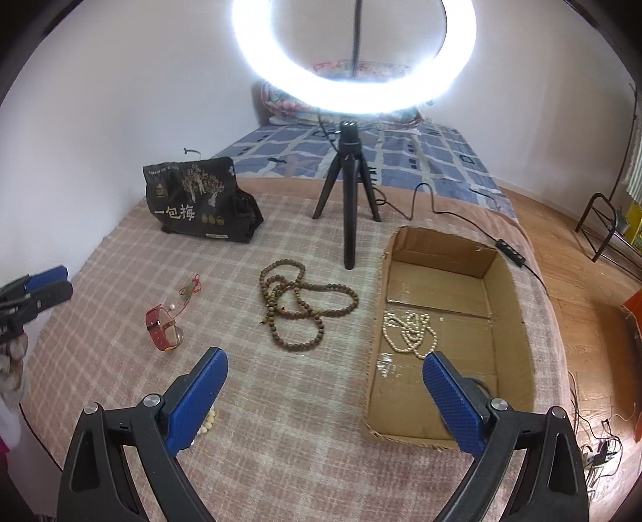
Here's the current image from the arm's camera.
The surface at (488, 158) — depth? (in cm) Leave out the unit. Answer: 120.9
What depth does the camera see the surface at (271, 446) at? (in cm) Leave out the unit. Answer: 20.1
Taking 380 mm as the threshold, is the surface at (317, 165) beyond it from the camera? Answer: Yes
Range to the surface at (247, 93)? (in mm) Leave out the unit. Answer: 837
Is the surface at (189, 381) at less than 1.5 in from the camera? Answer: No
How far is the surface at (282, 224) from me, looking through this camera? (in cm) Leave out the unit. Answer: 42.9
